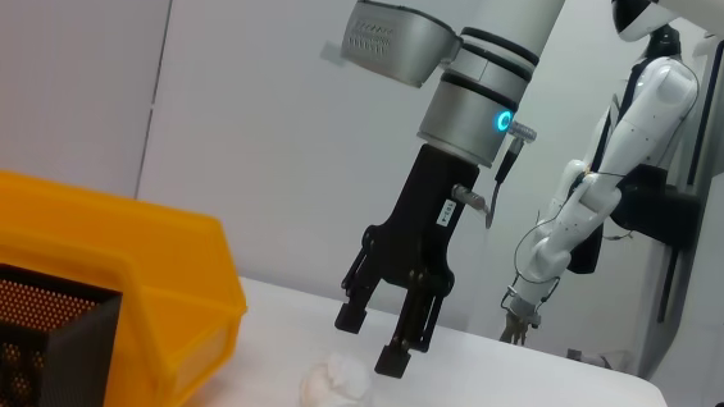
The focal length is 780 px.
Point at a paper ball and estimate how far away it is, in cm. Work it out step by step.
Location: (335, 391)
Endpoints: (301, 390), (369, 390)
Size in pixels = 369 − 301 = 68 px
Physical size ≈ 4.7 cm
Depth = focal length × physical size / size in pixels = 780 × 4.7 / 68 = 53.9 cm
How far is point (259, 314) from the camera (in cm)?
70.9
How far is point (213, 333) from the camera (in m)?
0.51
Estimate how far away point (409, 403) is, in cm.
58.8
